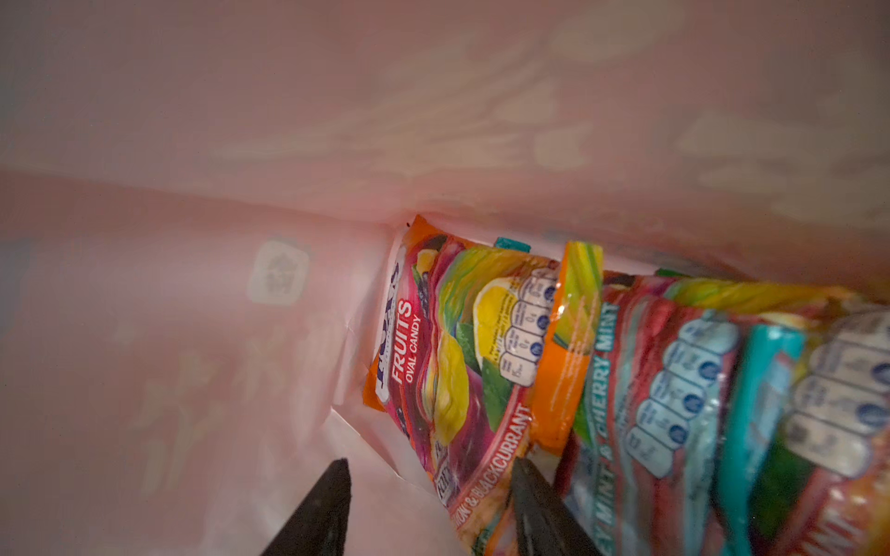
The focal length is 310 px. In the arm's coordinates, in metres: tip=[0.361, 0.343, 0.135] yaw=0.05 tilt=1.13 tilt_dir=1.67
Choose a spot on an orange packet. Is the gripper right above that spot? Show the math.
Orange packet: pixel (423, 346)
Where the gripper would land: (436, 498)
Gap right in the picture: about -0.003 m
Gap up in the picture: about 0.055 m
Picture right, in the arm's axes = (cos(yaw), sin(yaw)) = (cos(0.05), sin(0.05)) = (0.999, 0.050)
Picture up, in the arm's axes = (-sin(yaw), cos(yaw)) = (-0.050, 0.999)
Move = gap right * picture right + gap up * picture up = -0.003 * (0.999, 0.050) + 0.055 * (-0.050, 0.999) = (-0.006, 0.055) m
New position = tip + move = (0.361, 0.343) + (-0.006, 0.055) = (0.355, 0.398) m
Length of the move = sqrt((-0.006)^2 + 0.055^2) = 0.055 m
Lined up (within 0.02 m)? 0.055 >= 0.02, so no
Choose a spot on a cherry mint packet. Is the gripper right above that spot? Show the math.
Cherry mint packet: pixel (650, 385)
Where the gripper would land: (436, 498)
Gap right in the picture: about 0.061 m
Gap up in the picture: about 0.014 m
Picture right, in the arm's axes = (cos(yaw), sin(yaw)) = (cos(0.05), sin(0.05)) = (0.999, 0.050)
Picture up, in the arm's axes = (-sin(yaw), cos(yaw)) = (-0.050, 0.999)
Move = gap right * picture right + gap up * picture up = 0.061 * (0.999, 0.050) + 0.014 * (-0.050, 0.999) = (0.060, 0.017) m
New position = tip + move = (0.361, 0.343) + (0.060, 0.017) = (0.421, 0.360) m
Length of the move = sqrt(0.060^2 + 0.017^2) = 0.062 m
Lined up (within 0.02 m)? 0.062 >= 0.02, so no
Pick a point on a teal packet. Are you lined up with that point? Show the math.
Teal packet: pixel (765, 380)
Where the gripper would land: (436, 498)
Gap right in the picture: about 0.076 m
Gap up in the picture: about 0.009 m
Picture right, in the arm's axes = (cos(yaw), sin(yaw)) = (cos(0.05), sin(0.05)) = (0.999, 0.050)
Picture up, in the arm's axes = (-sin(yaw), cos(yaw)) = (-0.050, 0.999)
Move = gap right * picture right + gap up * picture up = 0.076 * (0.999, 0.050) + 0.009 * (-0.050, 0.999) = (0.075, 0.013) m
New position = tip + move = (0.361, 0.343) + (0.075, 0.013) = (0.436, 0.356) m
Length of the move = sqrt(0.075^2 + 0.013^2) = 0.076 m
Lined up (within 0.02 m)? 0.076 >= 0.02, so no
